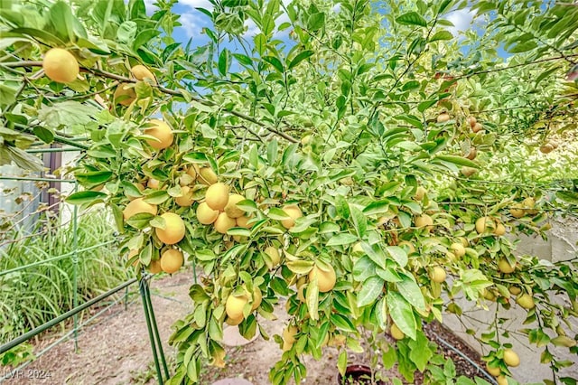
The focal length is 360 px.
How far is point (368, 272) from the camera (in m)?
0.68
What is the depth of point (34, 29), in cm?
59.0
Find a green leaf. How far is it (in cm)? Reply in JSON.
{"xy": [40, 35], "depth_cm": 60.4}
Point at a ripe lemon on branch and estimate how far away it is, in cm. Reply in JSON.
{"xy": [60, 65], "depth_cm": 63.7}
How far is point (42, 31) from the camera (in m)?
0.60
